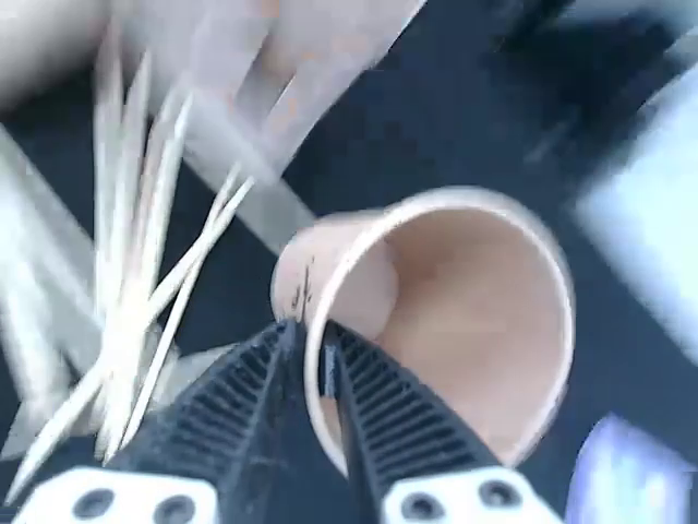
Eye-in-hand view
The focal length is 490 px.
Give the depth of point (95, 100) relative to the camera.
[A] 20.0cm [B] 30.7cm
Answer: B
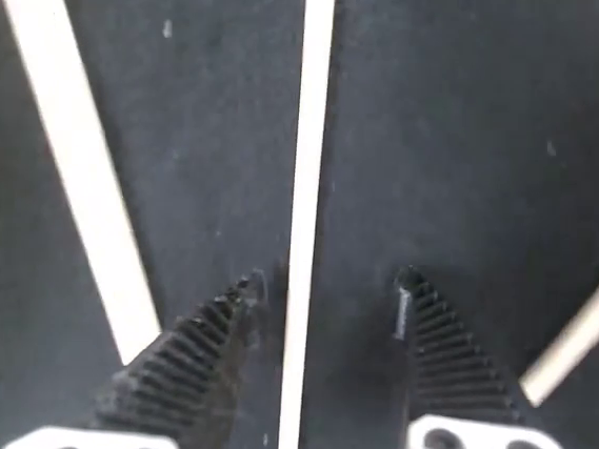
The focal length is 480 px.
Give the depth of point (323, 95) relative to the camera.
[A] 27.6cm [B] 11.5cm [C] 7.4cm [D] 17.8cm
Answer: B
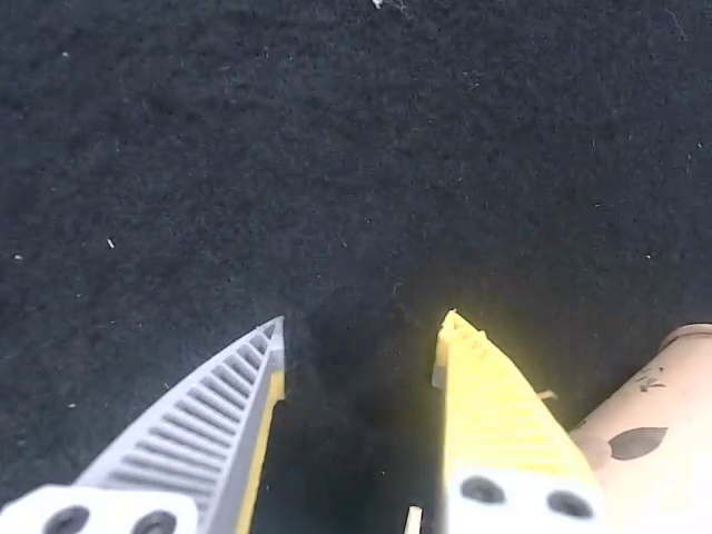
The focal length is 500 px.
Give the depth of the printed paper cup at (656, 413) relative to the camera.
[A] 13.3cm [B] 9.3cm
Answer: A
